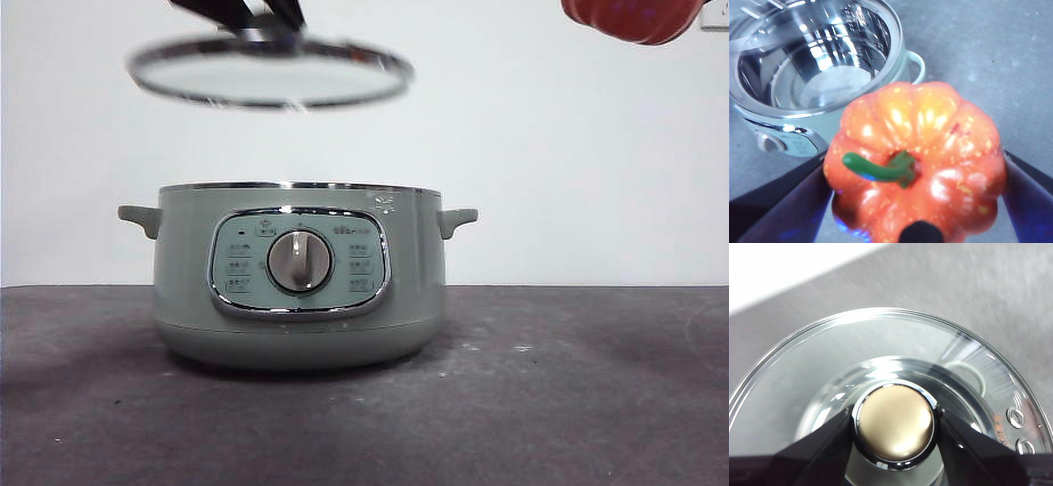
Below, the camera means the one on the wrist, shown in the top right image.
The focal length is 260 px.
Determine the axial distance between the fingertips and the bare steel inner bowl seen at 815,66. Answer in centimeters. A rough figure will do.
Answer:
Approx. 34 cm.
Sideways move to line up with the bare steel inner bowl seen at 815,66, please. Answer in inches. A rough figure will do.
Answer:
Left by 7 in.
